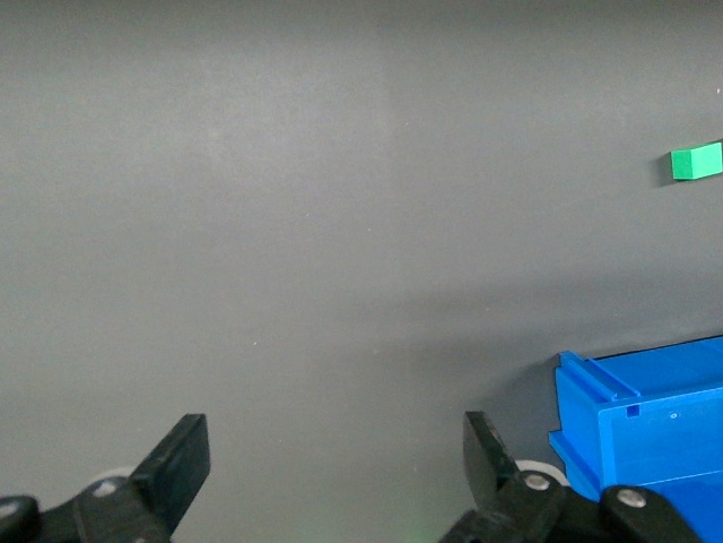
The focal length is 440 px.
**Question:** At which pixel can you see a green cube, and how far away, in millimetres? If something is missing from the image, reply null.
**Answer:** [698, 162], 509 mm

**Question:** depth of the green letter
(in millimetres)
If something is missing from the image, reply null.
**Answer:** null

